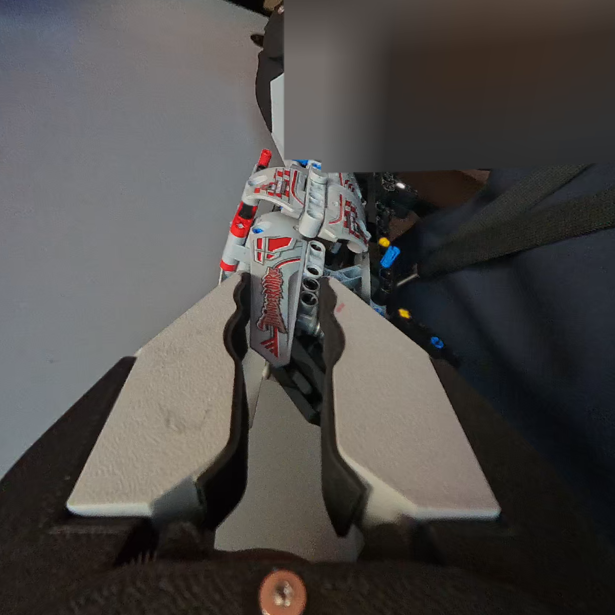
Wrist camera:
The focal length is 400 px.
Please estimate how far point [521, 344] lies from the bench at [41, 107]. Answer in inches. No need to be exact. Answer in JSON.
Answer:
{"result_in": 13}
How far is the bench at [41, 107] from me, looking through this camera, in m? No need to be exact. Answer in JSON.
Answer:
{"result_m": 0.27}
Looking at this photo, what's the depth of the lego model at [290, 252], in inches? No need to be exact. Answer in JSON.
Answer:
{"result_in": 6}
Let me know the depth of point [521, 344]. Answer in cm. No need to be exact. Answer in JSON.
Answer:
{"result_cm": 20}
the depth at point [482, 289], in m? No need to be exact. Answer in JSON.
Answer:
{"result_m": 0.23}
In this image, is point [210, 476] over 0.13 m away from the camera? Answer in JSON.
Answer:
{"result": false}
